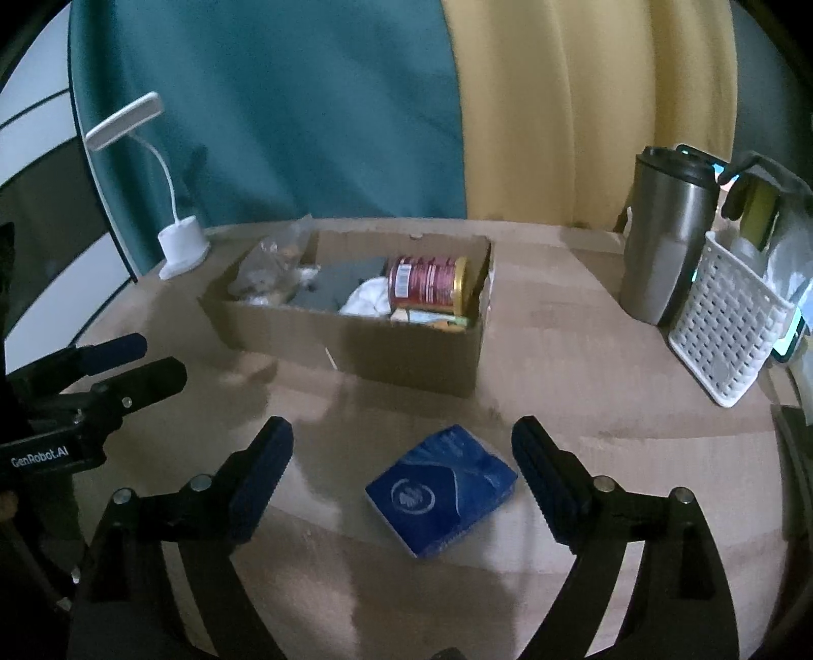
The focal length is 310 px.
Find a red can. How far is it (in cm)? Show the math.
Position in the image: (421, 283)
Edge pixels: (388, 280), (463, 286)
Size in pixels = sqrt((463 - 388)^2 + (286 - 280)^2) = 75 px
Physical size ≈ 6.1 cm
Depth = focal length * physical size / size in pixels = 310 * 6.1 / 75 = 25.2 cm
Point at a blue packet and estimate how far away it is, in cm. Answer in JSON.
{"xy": [447, 482], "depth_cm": 15.5}
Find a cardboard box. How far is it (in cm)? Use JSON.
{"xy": [376, 349], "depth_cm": 20.7}
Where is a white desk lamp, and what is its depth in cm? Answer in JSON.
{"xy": [184, 246], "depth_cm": 44.4}
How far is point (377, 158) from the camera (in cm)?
41.1
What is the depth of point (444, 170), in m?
0.407
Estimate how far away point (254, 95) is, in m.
0.341
